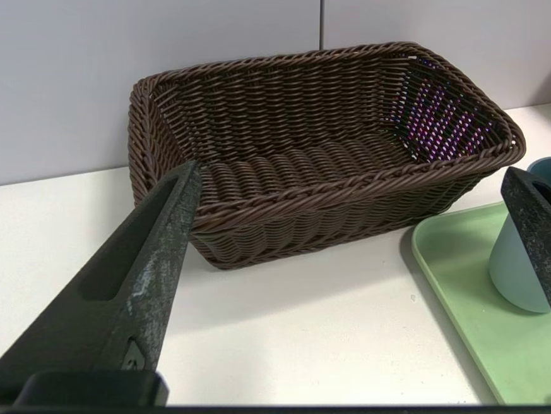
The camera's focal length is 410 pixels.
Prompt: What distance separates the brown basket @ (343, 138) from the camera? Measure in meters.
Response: around 0.460 meters

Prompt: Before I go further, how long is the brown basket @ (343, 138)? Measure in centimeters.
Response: around 29.3 centimeters

